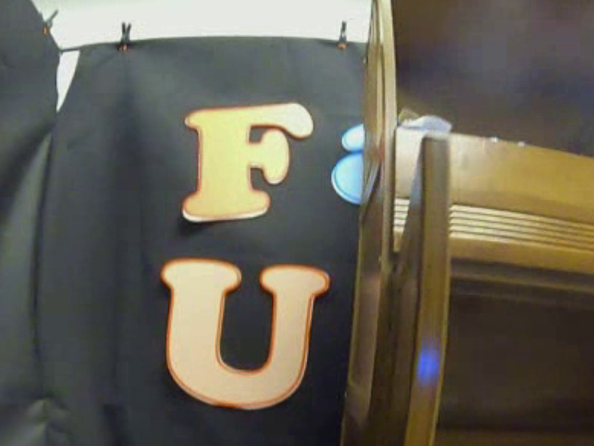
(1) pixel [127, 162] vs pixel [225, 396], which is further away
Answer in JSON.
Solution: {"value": "pixel [127, 162]"}
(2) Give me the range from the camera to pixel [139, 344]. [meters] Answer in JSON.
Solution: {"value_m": 0.957}
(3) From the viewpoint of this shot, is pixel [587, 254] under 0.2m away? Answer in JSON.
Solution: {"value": false}
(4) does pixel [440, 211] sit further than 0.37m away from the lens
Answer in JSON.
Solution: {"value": false}
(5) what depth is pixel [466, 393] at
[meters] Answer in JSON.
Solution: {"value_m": 0.741}
